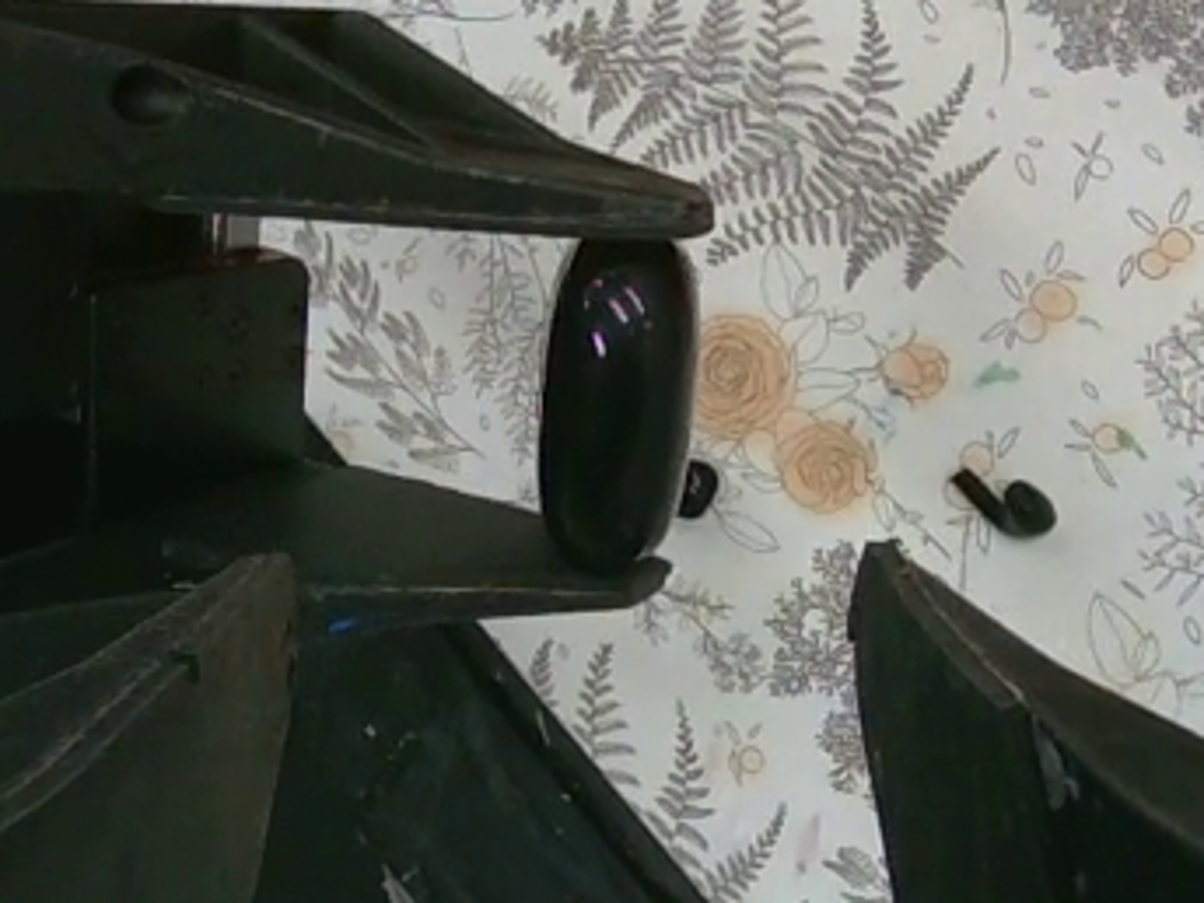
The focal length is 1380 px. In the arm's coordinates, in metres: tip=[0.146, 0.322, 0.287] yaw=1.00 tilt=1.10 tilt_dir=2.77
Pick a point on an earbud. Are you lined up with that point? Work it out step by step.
Earbud: at (1016, 512)
Spot straight below the gripper: (917, 638)
Error right in the picture ≈ 0.030 m
Error up in the picture ≈ 0.035 m
Picture right, in the arm's axes = (cos(yaw), sin(yaw)) = (cos(1.00), sin(1.00)) = (0.540, 0.841)
Picture up, in the arm's axes = (-sin(yaw), cos(yaw)) = (-0.841, 0.540)
Move = error right × picture right + error up × picture up = 0.030 × (0.540, 0.841) + 0.035 × (-0.841, 0.540) = (-0.013, 0.044) m
Goal = tip + move = (0.146, 0.322) + (-0.013, 0.044) = (0.133, 0.366) m
Distance to move = √((-0.013)² + 0.044²) = 0.046 m
Lined up (within 0.02 m)? 0.046 ≥ 0.02, so no
